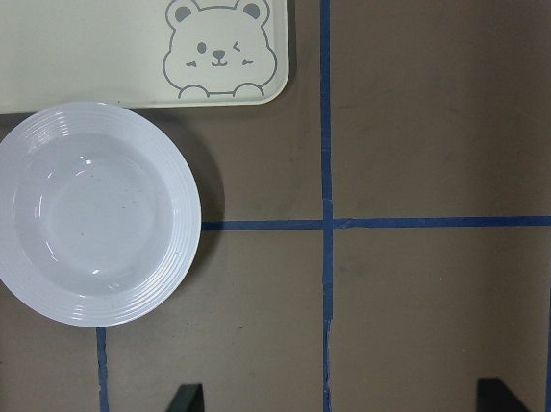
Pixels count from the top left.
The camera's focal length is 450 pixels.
With depth held fixed, what translation aligns the gripper with the round plate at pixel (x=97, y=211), in meters?
Left: 0.229 m; up: 0.043 m
Does the TCP fall short of the round plate after 0.2 m along its heading?
Yes
